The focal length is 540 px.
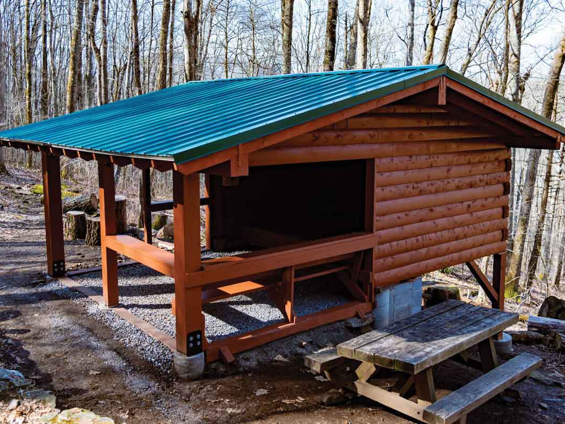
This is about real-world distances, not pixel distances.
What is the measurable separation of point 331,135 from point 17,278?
5.74m

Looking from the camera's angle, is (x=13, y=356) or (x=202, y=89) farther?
(x=202, y=89)

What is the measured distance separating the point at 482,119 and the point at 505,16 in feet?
34.5

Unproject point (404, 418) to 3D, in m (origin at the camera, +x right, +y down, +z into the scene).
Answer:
(1.15, 1.94, 5.05)

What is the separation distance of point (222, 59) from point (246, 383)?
1148 inches

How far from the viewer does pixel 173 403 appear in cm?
484

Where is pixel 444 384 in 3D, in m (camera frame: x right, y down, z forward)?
(1.85, 1.97, 6.15)

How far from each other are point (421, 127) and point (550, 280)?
2123cm

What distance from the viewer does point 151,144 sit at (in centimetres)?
486

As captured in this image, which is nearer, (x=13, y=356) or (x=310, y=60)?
(x=13, y=356)

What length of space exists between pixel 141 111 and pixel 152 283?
8.57ft

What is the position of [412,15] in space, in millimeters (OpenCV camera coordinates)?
(5353, -8106, 22144)

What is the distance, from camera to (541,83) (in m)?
28.6

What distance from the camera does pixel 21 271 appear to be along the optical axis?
903 cm

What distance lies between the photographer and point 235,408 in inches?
189

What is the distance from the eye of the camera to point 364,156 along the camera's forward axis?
645 centimetres

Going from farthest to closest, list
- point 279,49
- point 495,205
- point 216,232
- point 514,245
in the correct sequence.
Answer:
point 279,49 → point 514,245 → point 216,232 → point 495,205

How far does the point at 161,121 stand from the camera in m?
6.13

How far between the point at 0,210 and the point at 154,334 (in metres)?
9.88

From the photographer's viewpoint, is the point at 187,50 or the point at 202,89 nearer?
the point at 202,89

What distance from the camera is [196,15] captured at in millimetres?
14605

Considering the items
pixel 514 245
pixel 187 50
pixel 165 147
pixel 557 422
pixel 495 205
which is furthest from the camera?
pixel 514 245

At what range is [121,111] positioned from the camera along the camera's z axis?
8083 mm
